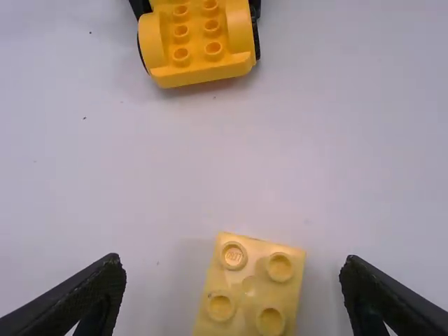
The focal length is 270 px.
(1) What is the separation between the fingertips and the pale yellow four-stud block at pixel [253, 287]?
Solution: 0.4in
